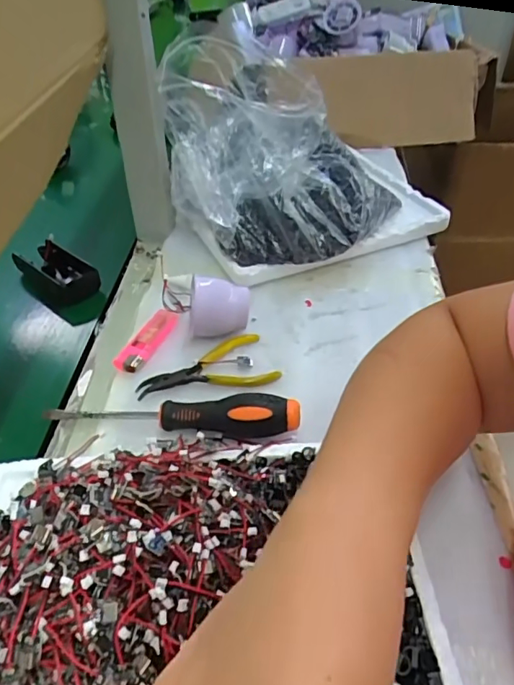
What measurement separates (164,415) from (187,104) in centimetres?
30.3

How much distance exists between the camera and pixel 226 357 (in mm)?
457

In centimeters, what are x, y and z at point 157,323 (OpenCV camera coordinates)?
(-9.2, -1.8, 47.7)

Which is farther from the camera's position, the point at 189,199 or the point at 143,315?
the point at 189,199

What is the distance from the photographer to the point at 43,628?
24.9cm

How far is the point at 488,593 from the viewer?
309 mm

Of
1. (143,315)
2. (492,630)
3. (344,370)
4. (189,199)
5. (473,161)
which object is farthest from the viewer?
(473,161)

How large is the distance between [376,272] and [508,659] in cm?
36.8

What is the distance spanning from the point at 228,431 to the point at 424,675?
0.196m

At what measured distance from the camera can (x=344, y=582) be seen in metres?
0.198

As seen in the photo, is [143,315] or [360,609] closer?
[360,609]

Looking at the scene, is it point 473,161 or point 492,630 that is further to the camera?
point 473,161

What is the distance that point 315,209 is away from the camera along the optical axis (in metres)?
0.542

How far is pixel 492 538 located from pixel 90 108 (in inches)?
37.05

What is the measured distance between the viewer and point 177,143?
507mm

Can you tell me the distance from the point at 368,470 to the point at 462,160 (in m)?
0.926

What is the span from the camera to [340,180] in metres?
0.581

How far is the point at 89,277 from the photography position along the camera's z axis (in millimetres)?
534

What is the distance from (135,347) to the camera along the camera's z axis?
450 millimetres

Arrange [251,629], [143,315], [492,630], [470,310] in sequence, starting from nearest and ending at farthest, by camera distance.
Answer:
[251,629]
[492,630]
[470,310]
[143,315]

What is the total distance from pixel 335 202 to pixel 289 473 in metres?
0.321

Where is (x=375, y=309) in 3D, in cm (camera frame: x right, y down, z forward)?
(11.7, -3.2, 51.2)

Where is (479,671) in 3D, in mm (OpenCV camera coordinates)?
(120, 177, 279)
